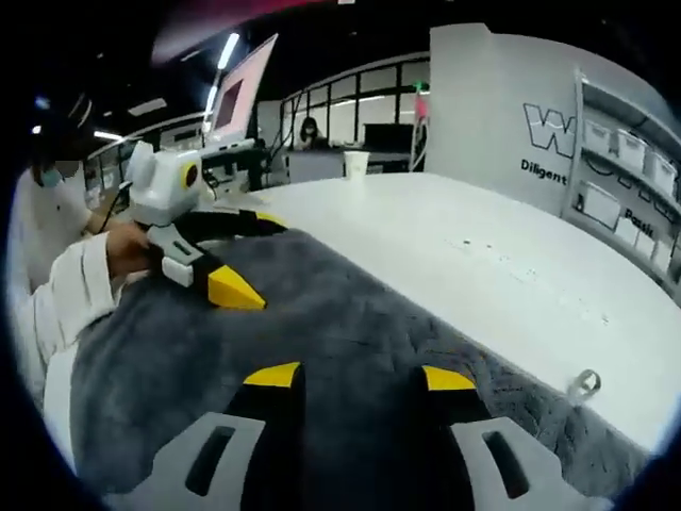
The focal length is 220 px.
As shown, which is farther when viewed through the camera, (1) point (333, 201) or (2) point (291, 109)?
(2) point (291, 109)

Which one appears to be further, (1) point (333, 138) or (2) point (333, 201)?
(1) point (333, 138)

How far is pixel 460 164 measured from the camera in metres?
2.149

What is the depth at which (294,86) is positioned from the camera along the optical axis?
4508 millimetres

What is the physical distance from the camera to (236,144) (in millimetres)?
323

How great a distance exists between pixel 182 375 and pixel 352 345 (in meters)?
0.117

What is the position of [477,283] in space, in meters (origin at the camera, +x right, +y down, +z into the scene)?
(0.125, 0.019, 0.201)

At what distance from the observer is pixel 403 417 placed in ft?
0.307

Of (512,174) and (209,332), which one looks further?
(512,174)

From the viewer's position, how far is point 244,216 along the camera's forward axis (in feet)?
0.804

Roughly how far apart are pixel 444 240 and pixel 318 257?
17.1 cm

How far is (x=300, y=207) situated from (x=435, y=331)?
32.7cm

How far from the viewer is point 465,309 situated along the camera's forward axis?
0.557 ft

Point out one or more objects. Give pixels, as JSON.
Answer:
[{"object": "small metal ring", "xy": [584, 384]}]

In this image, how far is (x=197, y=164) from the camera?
0.551ft

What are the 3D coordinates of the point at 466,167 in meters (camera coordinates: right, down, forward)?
(1.271, -1.084, 2.114)

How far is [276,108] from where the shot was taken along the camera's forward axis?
5.608m

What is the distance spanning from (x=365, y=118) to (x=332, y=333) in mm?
4493
